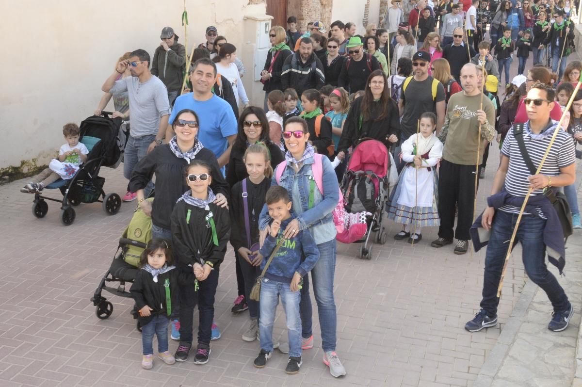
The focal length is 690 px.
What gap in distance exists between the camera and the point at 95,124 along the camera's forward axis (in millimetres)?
8531

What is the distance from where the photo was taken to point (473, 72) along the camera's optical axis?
7.25 m

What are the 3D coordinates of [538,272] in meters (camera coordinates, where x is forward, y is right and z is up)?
(5.43, 1.93, -0.62)

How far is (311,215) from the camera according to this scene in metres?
4.95

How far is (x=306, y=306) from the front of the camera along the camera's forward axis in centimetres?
538

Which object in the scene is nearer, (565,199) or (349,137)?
(565,199)

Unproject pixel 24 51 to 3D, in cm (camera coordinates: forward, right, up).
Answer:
(960, -368, 197)

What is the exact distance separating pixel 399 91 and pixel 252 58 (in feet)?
18.3

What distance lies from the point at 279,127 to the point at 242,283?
199cm

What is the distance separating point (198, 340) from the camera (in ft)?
17.8

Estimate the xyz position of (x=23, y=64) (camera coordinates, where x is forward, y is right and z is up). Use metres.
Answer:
(9.61, -3.71, 1.79)

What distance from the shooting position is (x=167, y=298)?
16.9 feet

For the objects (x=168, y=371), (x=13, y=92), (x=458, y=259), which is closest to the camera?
(x=168, y=371)

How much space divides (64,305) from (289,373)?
89.4 inches

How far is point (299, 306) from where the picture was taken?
5352 mm

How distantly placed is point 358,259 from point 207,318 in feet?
8.24

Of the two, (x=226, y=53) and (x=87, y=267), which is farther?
(x=226, y=53)

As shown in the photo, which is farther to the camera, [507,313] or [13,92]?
[13,92]

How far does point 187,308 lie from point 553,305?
298 centimetres

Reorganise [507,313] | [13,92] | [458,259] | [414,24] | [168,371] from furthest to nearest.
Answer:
[414,24]
[13,92]
[458,259]
[507,313]
[168,371]

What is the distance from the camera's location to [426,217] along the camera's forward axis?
7.77m

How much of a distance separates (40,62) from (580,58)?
17582mm

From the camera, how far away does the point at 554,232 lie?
211 inches
